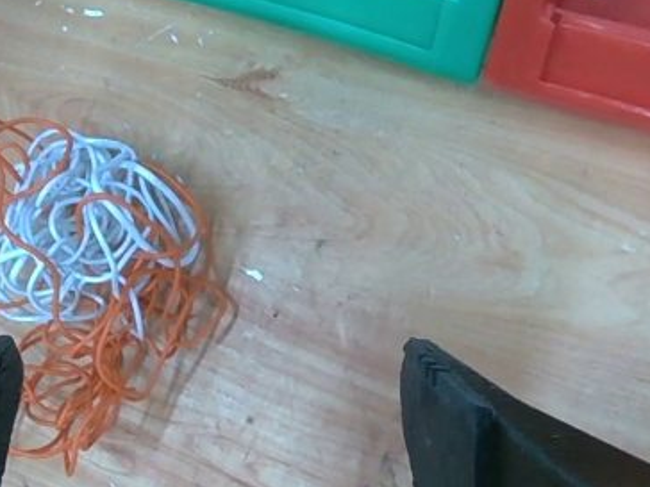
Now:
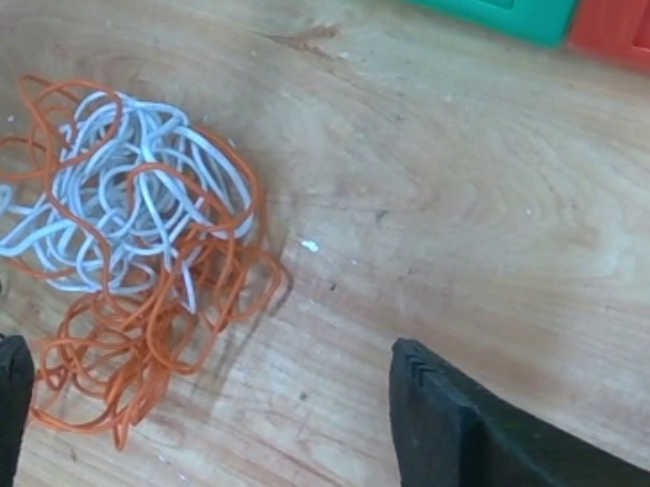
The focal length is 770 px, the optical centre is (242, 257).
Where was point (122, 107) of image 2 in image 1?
[73, 144]
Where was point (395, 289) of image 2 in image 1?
[335, 314]
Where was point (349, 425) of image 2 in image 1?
[293, 447]
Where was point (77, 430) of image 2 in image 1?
[30, 457]
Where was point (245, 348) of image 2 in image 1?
[193, 375]
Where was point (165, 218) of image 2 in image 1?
[113, 248]
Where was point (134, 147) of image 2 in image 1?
[85, 181]
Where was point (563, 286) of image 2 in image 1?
[490, 307]
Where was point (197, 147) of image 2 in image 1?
[144, 180]
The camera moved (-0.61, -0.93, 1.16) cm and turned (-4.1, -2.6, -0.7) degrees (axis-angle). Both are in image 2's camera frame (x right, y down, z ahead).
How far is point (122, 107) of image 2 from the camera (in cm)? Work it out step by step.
In image 1: (73, 144)
Lens distortion: small
Without the rotation = (73, 144) rotated by (4.1, 2.6, 0.7) degrees = (109, 86)
Shift in y = 86 - 107 = -21 px
Pixels from centre = 86 - 257 = -171 px
Depth = (focal length * move down - pixels from centre * move ahead) / shift = (770 * (-0.93) - (-171) * 1.16) / (-21) = (-716.1 - (-198.36)) / (-21) = -517.74 / (-21) = 24.7 cm
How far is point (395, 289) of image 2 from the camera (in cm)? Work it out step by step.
In image 1: (335, 314)
Lens distortion: small
Without the rotation = (335, 314) rotated by (4.1, 2.6, 0.7) degrees = (370, 260)
Shift in y = 260 - 289 = -29 px
Pixels from centre = 260 - 257 = 3 px
Depth = (focal length * move down - pixels from centre * move ahead) / shift = (770 * (-0.93) - 3 * 1.16) / (-29) = (-716.1 - 3.48) / (-29) = -719.58 / (-29) = 24.8 cm
